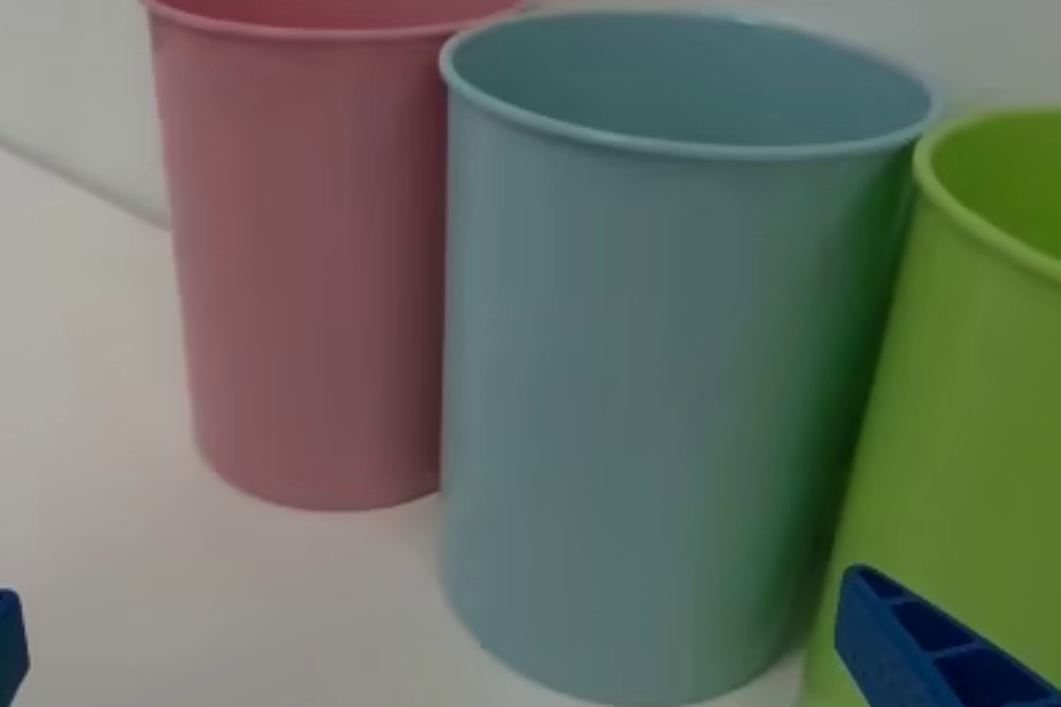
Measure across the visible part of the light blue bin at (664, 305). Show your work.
True size ≈ 26.3 cm
Opposite edges: (687, 15), (687, 700)
Size in the image = 700 - 15 = 685 px
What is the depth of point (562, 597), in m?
0.393
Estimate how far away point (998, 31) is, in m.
0.375
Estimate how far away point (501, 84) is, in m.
0.411
